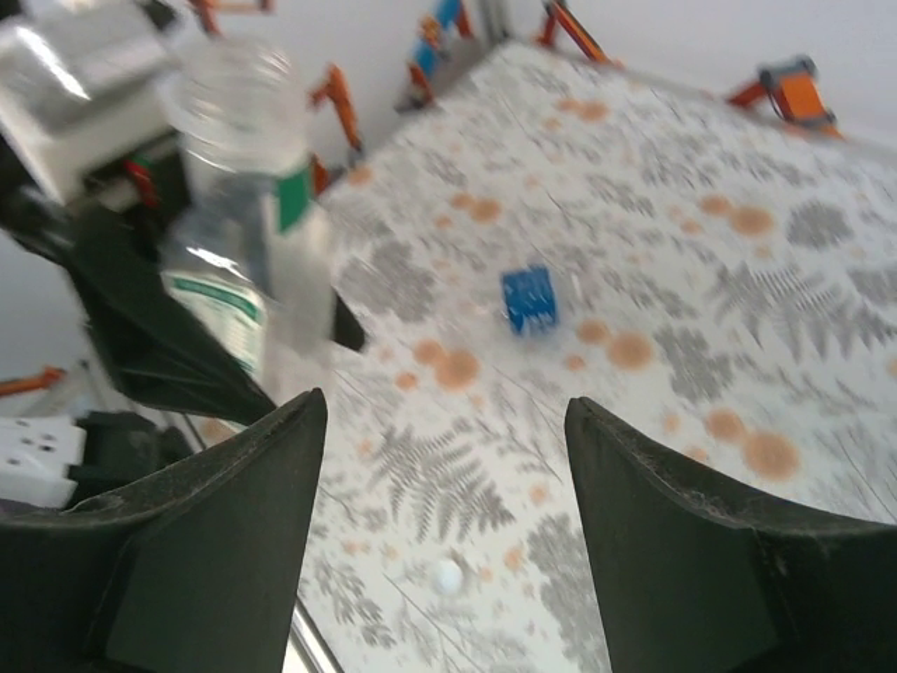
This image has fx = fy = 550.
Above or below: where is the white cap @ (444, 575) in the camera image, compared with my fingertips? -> Below.
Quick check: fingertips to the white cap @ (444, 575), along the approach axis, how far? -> Around 6.5 cm.
